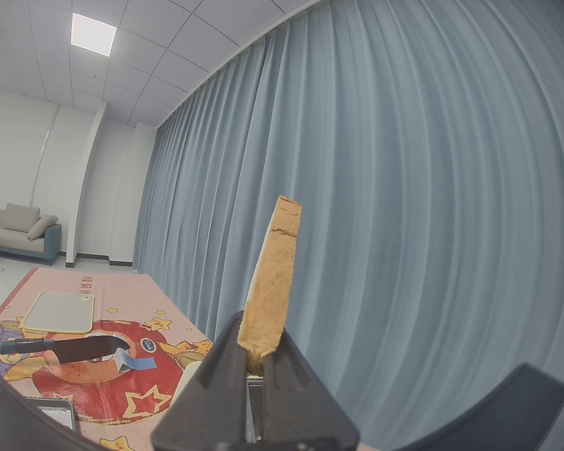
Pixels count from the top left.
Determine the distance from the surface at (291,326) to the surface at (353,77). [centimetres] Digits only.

122.9

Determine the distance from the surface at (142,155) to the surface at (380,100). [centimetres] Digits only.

395.2

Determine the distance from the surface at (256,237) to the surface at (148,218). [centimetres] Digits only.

236.7

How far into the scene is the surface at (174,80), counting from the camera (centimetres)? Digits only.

194.6

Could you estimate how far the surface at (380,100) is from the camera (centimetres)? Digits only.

69.2

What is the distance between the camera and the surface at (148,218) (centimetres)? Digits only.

251.5

